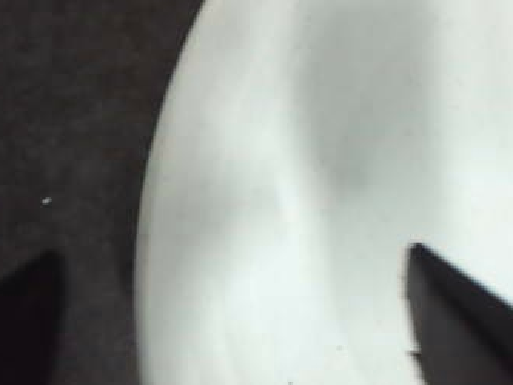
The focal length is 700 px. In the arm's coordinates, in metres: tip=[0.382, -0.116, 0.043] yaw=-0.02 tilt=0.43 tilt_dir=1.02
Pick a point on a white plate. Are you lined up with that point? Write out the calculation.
White plate: pixel (452, 48)
Spot straight below the gripper: (236, 262)
Error right in the picture ~ 0.048 m
Error up in the picture ~ 0.040 m
Picture right, in the arm's axes = (cos(yaw), sin(yaw)) = (cos(-0.02), sin(-0.02)) = (1.000, -0.020)
Picture up, in the arm's axes = (-sin(yaw), cos(yaw)) = (0.020, 1.000)
Move = error right * picture right + error up * picture up = 0.048 * (1.000, -0.020) + 0.040 * (0.020, 1.000) = (0.049, 0.039) m
New position = tip + move = (0.382, -0.116) + (0.049, 0.039) = (0.431, -0.077) m
Length of the move = sqrt(0.049**2 + 0.039**2) = 0.063 m
Lined up (within 0.02 m)? 0.063 >= 0.02, so no
